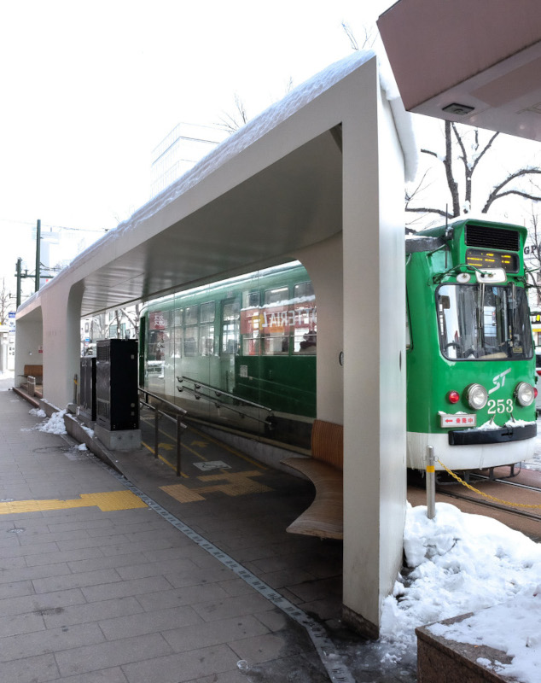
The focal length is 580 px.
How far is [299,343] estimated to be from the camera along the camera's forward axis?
8.88 metres

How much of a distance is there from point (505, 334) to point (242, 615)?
203 inches

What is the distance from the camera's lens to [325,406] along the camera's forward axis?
7.64m

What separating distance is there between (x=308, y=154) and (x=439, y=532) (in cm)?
318

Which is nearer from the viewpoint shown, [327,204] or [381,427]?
[381,427]

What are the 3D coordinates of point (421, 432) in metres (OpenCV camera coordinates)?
(1.84, 1.11, 7.07)

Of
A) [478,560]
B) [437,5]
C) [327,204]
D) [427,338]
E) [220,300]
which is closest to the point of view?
[437,5]

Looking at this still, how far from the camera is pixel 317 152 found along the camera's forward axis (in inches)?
171

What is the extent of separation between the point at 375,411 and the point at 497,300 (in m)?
4.60

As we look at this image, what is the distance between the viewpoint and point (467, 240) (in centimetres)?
722

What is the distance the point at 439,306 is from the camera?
7.29 meters

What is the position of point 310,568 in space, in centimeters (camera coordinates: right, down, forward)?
(33, 187, 479)

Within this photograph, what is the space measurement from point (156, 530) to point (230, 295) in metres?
5.91

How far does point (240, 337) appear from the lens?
10.7 metres

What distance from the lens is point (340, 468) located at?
6.53m

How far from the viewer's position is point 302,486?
771cm

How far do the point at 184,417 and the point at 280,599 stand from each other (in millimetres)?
9298

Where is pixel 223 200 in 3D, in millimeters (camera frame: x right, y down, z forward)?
(-446, -1354, 5562)

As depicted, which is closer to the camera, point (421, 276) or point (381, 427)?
point (381, 427)

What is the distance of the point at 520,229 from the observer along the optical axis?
744 cm

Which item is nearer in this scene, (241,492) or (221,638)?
(221,638)

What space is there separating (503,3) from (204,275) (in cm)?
869

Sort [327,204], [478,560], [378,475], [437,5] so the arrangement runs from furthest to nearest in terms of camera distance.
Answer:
[327,204]
[478,560]
[378,475]
[437,5]
